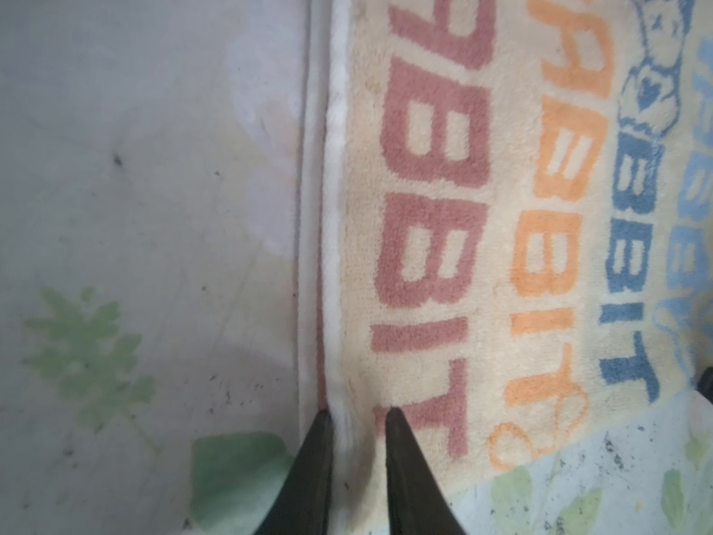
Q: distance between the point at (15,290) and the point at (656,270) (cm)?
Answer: 25.2 centimeters
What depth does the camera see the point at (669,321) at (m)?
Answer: 0.170 meters
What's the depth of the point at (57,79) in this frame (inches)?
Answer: 2.8 inches
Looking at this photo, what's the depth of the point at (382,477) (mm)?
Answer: 104 millimeters
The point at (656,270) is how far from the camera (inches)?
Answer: 6.1 inches
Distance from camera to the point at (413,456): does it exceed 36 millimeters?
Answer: Yep
